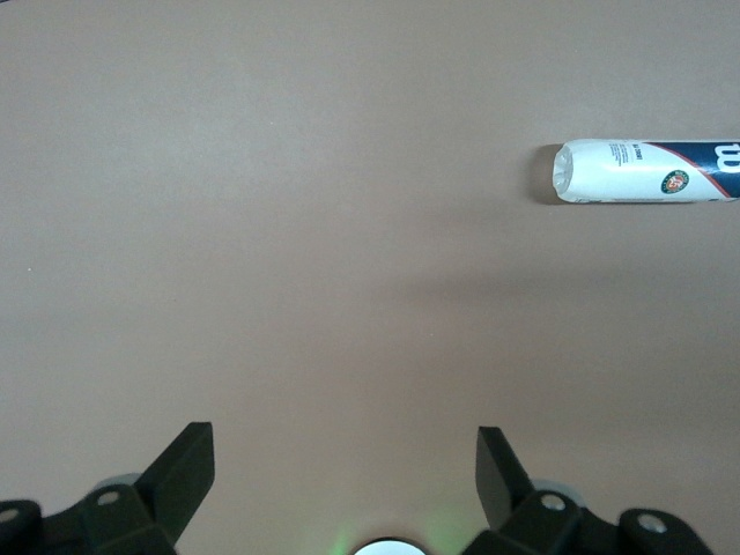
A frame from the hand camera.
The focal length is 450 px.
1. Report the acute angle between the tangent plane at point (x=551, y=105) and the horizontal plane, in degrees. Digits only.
0
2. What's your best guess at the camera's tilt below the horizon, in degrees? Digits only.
77
